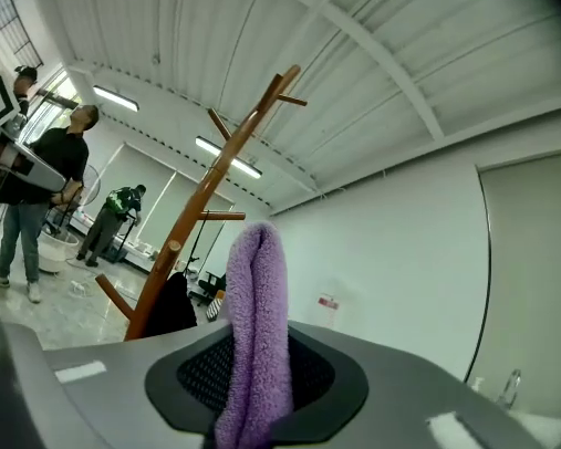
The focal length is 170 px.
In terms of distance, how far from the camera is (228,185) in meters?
3.950

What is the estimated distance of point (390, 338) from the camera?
96.4cm

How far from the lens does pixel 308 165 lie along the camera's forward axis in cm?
248.8

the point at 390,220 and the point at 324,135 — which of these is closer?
the point at 390,220

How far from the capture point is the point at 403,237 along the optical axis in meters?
1.322

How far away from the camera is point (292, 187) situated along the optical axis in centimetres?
318.2

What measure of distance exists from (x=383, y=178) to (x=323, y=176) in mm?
924

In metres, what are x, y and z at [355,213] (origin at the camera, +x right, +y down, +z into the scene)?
(0.903, -0.133, 1.963)

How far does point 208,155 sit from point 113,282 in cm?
285.6

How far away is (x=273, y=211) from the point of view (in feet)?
13.450

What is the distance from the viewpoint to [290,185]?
3.128 metres

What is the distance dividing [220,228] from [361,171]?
3166 mm

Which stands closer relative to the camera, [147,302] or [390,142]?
[147,302]

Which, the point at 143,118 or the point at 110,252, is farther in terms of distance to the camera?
the point at 143,118

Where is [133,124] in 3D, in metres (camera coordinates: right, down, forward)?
(-3.272, -2.406, 2.733)

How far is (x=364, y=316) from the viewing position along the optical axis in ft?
4.019

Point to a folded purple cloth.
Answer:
[259,294]

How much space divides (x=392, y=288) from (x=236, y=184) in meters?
3.676
